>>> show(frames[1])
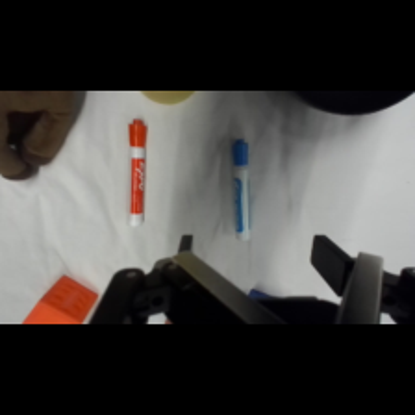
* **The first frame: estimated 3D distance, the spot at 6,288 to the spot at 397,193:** 528 millimeters
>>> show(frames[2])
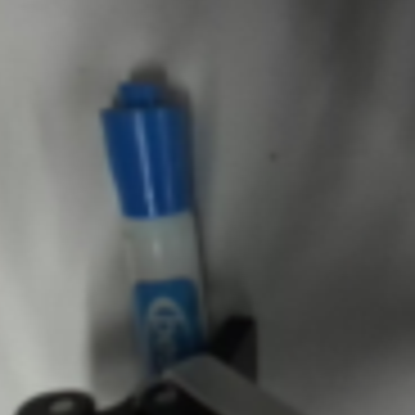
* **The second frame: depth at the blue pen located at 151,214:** 125 millimeters
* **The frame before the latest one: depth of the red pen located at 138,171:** 252 millimeters
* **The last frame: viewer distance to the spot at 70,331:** 139 millimeters
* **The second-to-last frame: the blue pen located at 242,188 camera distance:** 262 millimeters
